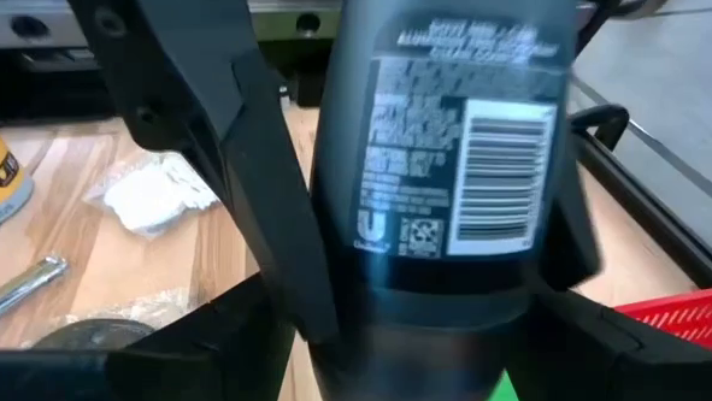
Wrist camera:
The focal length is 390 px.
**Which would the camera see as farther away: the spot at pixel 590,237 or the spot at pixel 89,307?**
spot at pixel 89,307

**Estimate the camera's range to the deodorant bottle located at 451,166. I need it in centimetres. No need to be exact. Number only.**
6

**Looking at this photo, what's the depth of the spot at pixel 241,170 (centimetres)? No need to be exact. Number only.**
6

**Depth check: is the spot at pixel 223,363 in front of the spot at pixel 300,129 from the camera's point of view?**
yes

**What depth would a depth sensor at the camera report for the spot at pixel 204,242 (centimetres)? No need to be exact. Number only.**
35

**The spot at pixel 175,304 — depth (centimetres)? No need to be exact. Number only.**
30

